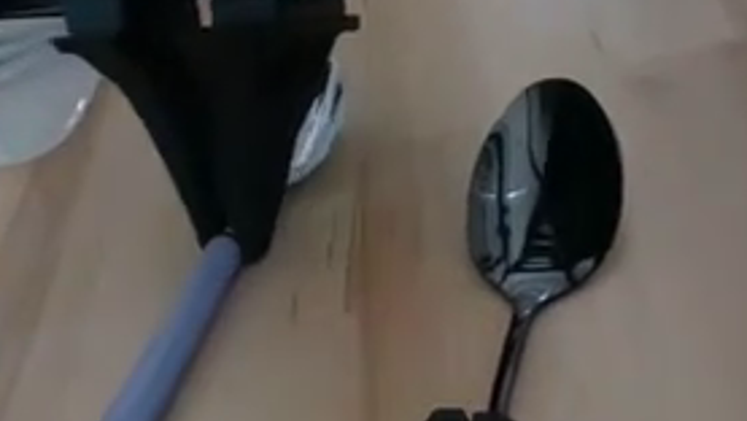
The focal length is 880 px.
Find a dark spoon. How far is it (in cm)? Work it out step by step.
Position in the image: (546, 195)
Endpoints: (467, 245), (610, 245)
Size in the image = 610 - 467 = 143 px
Actual size: about 3.9 cm
Distance from the camera = focal length * actual size / size in the image = 880 * 3.9 / 143 = 24.0 cm
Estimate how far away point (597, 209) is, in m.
0.237
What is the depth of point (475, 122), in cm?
29.1
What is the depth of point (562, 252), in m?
0.234
